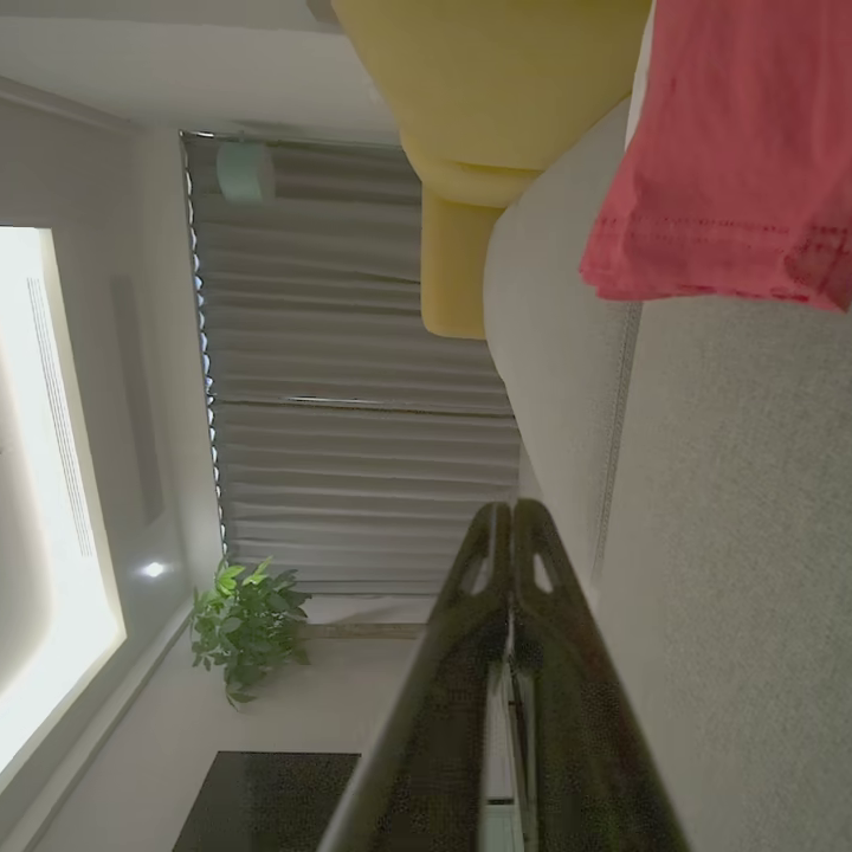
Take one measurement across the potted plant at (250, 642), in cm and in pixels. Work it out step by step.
Actual size ~ 73.3 cm
Endpoints: (250, 572), (250, 699)
Apparent size = 699 - 572 = 127 px
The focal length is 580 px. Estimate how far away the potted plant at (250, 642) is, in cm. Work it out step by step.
Distance from the camera = focal length * actual size / apparent size = 580 * 73.3 / 127 = 334.8 cm
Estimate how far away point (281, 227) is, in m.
3.418
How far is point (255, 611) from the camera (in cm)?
342.1
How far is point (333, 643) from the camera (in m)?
3.684
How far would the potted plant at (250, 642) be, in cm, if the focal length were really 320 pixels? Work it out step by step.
Distance from the camera = focal length * actual size / apparent size = 320 * 73.3 / 127 = 184.7 cm
